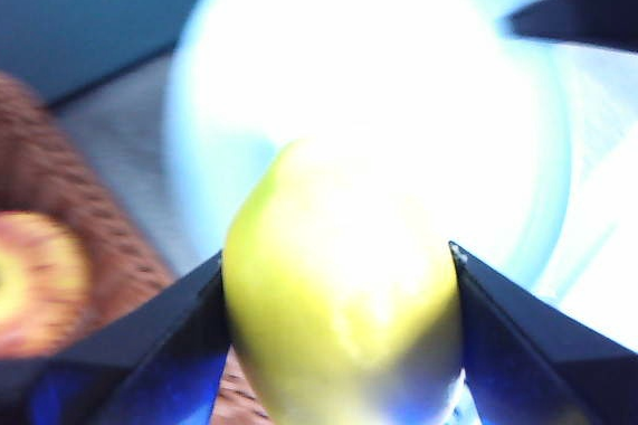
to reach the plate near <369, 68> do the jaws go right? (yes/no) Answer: Yes.
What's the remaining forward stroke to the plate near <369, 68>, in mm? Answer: 114
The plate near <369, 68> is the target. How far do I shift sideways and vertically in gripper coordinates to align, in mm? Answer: right 12 and up 29
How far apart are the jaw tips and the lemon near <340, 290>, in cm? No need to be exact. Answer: 4
